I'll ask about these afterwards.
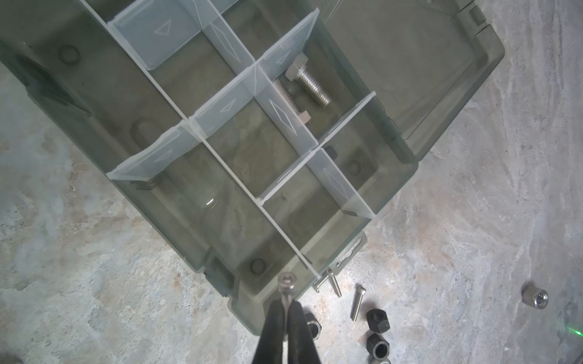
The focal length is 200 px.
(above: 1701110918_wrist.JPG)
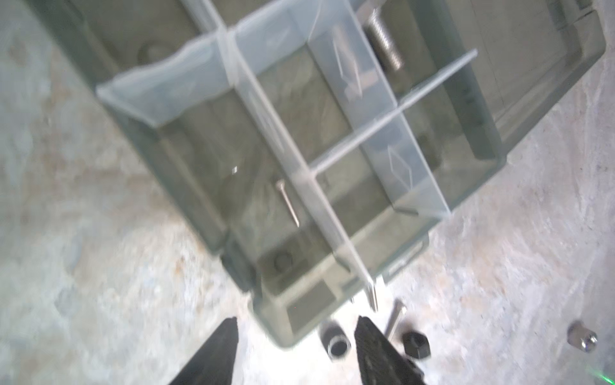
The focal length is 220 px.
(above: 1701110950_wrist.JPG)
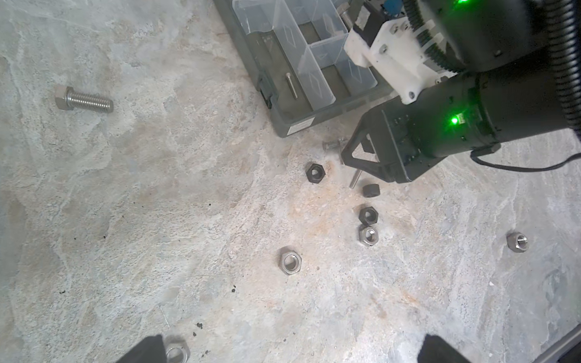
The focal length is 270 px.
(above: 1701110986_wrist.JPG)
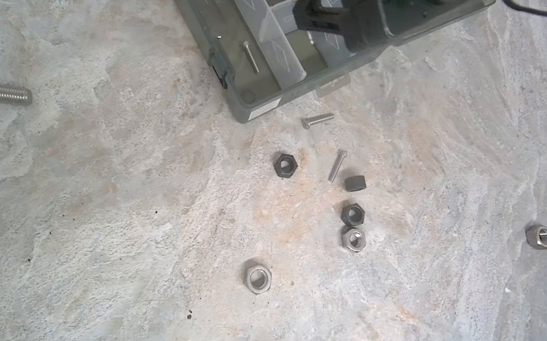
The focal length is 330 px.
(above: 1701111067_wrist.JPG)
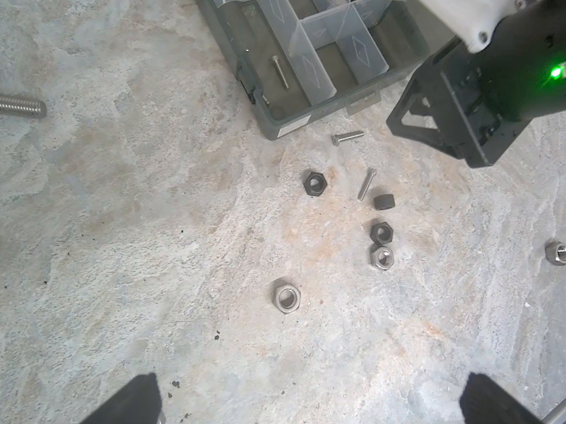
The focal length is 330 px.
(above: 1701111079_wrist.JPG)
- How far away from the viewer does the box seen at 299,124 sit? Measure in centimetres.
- 31.3 centimeters
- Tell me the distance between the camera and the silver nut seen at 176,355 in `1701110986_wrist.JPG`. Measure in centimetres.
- 26.6 centimeters
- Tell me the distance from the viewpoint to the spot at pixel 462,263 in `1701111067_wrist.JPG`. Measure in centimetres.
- 37.2 centimeters
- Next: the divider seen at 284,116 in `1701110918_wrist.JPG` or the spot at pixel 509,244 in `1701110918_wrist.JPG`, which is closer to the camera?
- the divider seen at 284,116 in `1701110918_wrist.JPG`
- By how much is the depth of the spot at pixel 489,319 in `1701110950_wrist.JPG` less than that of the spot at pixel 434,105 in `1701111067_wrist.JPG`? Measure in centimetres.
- 19.0 centimeters
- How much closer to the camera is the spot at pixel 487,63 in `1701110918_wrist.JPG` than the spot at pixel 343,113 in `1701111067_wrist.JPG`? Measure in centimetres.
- 12.4 centimeters
